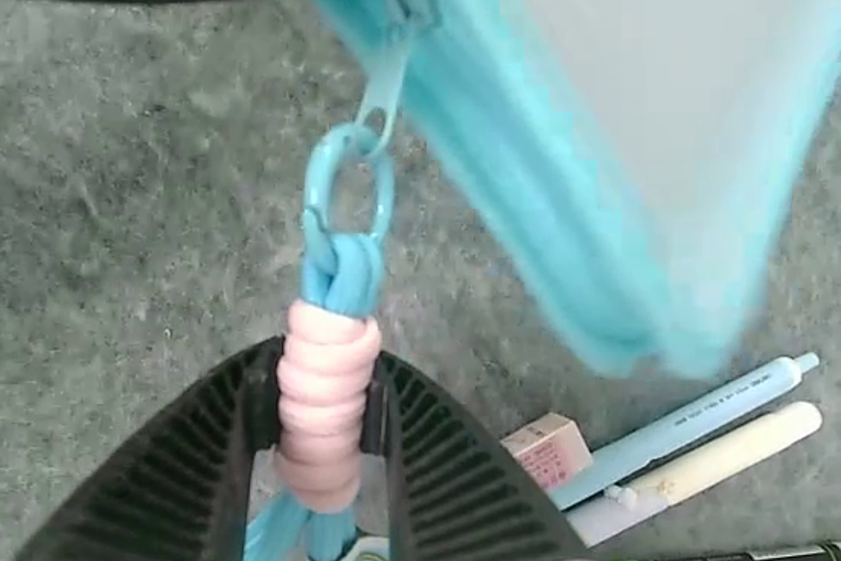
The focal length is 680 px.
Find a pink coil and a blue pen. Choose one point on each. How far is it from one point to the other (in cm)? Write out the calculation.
Pink coil: pixel (322, 403), depth ≈ 11.9 cm
Blue pen: pixel (698, 419), depth ≈ 23.2 cm
Difference across the image ≈ 12.2 cm
Depth difference = 23.2 - 11.9 = 11.3 cm
Distance = √(difference across the image² + depth difference²) = √(12.2² + 11.3²) = 16.6 cm
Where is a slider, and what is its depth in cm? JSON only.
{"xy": [393, 8], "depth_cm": 12.4}
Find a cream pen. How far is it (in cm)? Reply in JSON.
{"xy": [727, 445], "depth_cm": 23.1}
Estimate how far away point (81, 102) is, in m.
0.199
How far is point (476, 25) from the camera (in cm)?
12.0
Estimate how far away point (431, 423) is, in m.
0.110
